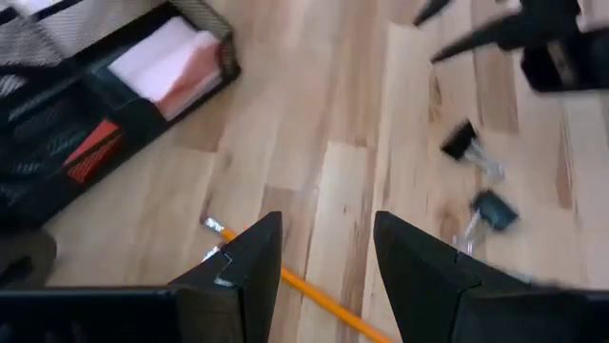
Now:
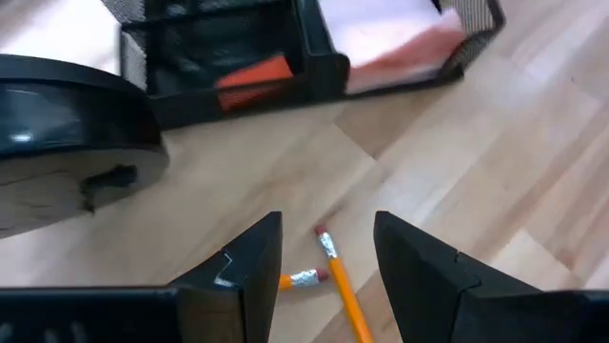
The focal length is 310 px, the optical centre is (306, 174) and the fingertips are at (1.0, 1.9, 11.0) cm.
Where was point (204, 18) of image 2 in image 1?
[18, 124]
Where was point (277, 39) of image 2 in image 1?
[93, 109]
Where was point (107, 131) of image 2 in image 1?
out of view
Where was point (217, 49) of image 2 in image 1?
[49, 142]
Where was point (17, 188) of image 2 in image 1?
out of view
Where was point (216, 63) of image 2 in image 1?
[54, 153]
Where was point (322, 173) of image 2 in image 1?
[185, 182]
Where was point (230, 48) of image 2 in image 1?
[59, 135]
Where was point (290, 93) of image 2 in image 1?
[128, 141]
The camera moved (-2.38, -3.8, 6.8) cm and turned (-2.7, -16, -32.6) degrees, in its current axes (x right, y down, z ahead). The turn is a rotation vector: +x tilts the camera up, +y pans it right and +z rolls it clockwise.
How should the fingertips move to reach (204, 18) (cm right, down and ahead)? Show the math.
Same point in image 1: (18, 124)
Lens distortion: small
Without the rotation = (18, 124) rotated by (2.7, 16, 32.6) degrees = (203, 15)
Disparity in y = 15 - 18 = -3 px, too small to triangulate
Depth: about 19.6 cm
Right of the camera: about -6.6 cm
Down from the camera: about -9.9 cm
Offset = (right, down, depth) - fingertips = (-6.6, -9.9, 19.6) - (1.0, 1.9, 11.0) = (-7.6, -11.8, 8.6) cm
Between the fingers? no
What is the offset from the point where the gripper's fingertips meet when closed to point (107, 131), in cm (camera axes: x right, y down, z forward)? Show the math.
Same point in image 1: out of view, so can't triangulate
Depth: about 10.5 cm
Right of the camera = (x - centre x) * depth / focal length = (107 - 306) * 10.5 / 310 = -6.7 cm
Down from the camera = (y - centre y) * depth / focal length = (131 - 174) * 10.5 / 310 = -1.5 cm
Offset = (right, down, depth) - fingertips = (-6.7, -1.5, 10.5) - (1.0, 1.9, 11.0) = (-7.7, -3.4, -0.5) cm
Between the fingers? no
